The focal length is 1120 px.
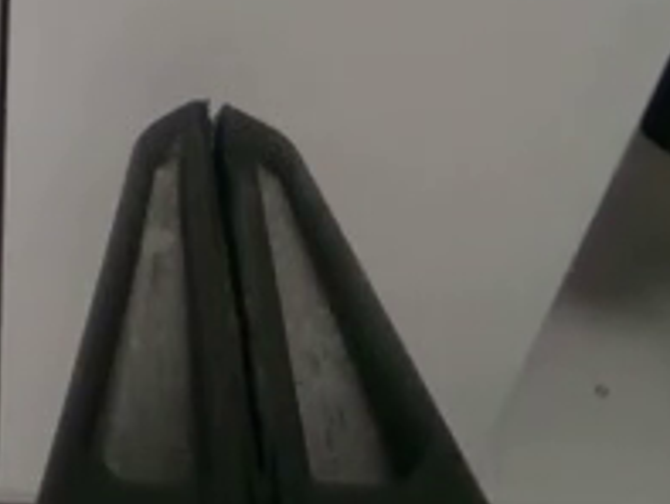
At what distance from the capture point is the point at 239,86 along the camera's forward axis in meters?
0.358

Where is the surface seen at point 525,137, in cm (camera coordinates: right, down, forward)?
(6.3, -4.0, 40.3)

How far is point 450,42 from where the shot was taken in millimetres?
368

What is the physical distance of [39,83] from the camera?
0.338 metres

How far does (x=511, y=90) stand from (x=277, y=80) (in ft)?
0.265

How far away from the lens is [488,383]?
0.496 m

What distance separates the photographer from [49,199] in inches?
14.58

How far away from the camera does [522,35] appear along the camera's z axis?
0.372 m

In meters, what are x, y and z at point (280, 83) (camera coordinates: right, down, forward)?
(-0.019, -0.055, 0.361)

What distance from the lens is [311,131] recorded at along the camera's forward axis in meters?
0.378

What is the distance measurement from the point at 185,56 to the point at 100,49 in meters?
0.027

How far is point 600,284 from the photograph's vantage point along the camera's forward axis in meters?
0.698

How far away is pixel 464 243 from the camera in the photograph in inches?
17.07

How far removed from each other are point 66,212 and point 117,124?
41 mm

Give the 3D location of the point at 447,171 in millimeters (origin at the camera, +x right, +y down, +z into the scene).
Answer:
(37, -29, 405)
